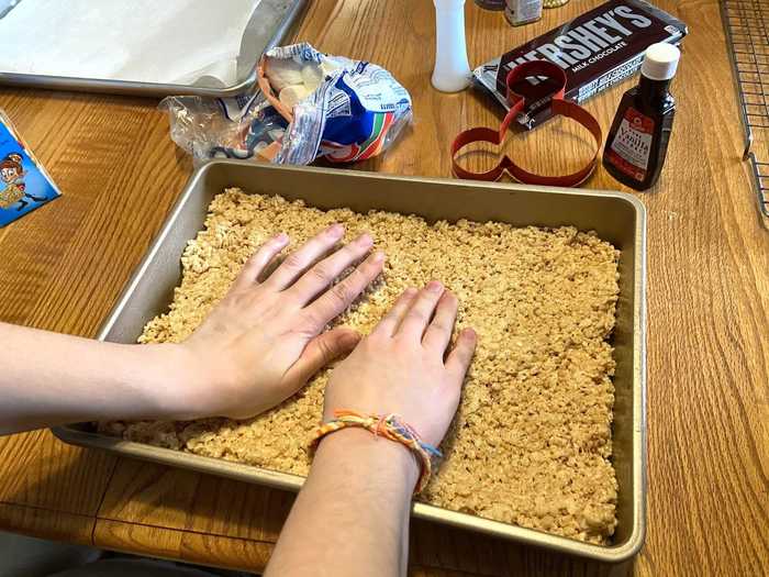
Input: How long is the woven friendship bracelet located at (387, 432) physically in m? Number only.
Output: 0.068
Input: Can you tell whether the baking pan located at (427, 204) is broader than 0.1 m? (yes/no)
Output: yes
Input: Grasp planning: width of the red cookie cutter located at (527, 102) in m? Number only.
Output: 0.114
Input: Let me know whether the rice krispie treat exceeds 0.12 m in width. (yes/no)
Output: yes
Input: What's the span of the rice krispie treat along its longest direction in m? Number only.
Output: 0.305
